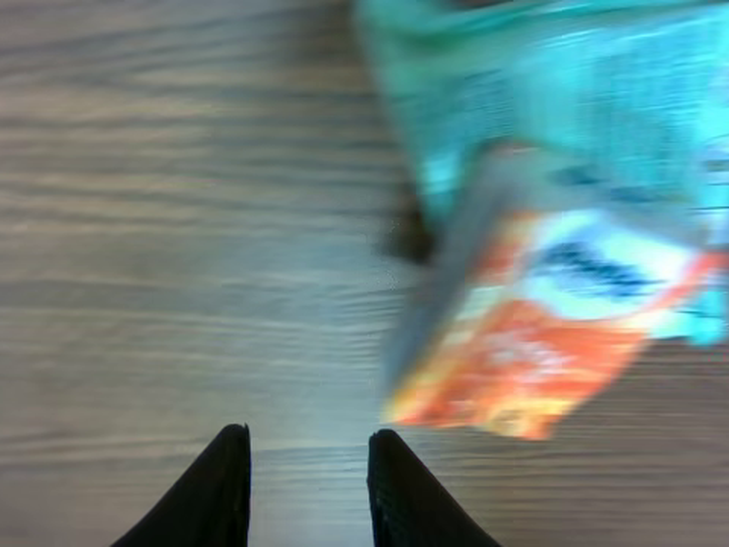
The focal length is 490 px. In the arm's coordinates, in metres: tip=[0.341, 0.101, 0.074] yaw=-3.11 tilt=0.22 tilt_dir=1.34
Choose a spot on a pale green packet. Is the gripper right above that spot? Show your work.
Pale green packet: pixel (631, 82)
Spot straight below the gripper: (330, 231)
Gap right in the picture ≈ 0.059 m
Gap up in the picture ≈ 0.057 m
Picture right, in the arm's axes = (cos(yaw), sin(yaw)) = (cos(-3.11), sin(-3.11)) = (-1.000, -0.032)
Picture up, in the arm's axes = (-sin(yaw), cos(yaw)) = (0.032, -1.000)
Move = gap right × picture right + gap up × picture up = 0.059 × (-1.000, -0.032) + 0.057 × (0.032, -1.000) = (-0.057, -0.059) m
Target = tip + move = (0.341, 0.101) + (-0.057, -0.059) = (0.284, 0.042) m
Distance to move = √((-0.057)² + (-0.059)²) = 0.082 m
Lined up (within 0.02 m)? 0.082 ≥ 0.02, so no
